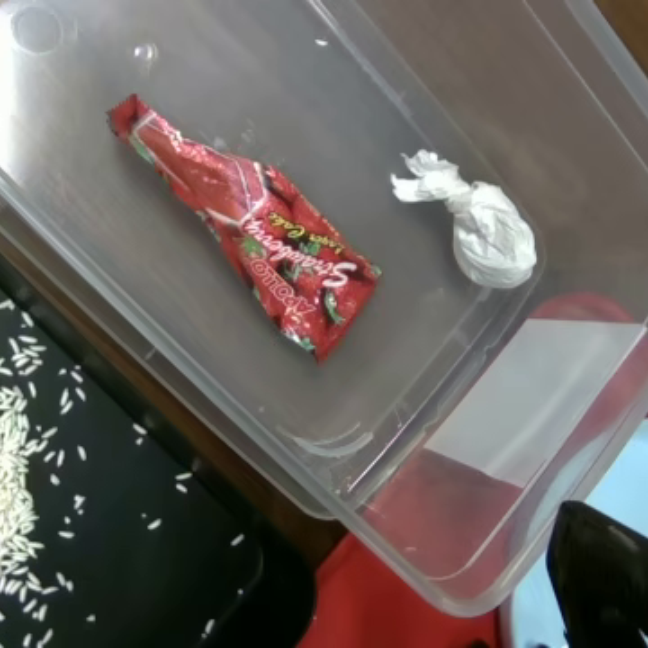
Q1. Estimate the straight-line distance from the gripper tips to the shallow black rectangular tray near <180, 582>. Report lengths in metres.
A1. 0.176 m

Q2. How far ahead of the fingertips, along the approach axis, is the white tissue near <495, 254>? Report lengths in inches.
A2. 7.3 in

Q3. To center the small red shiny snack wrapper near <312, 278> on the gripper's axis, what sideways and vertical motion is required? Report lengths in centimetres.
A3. Right: 1.9 cm / down: 2.3 cm

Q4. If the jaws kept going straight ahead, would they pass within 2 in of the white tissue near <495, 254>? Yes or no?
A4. No

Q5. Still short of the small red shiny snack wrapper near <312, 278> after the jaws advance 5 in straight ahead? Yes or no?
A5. Yes

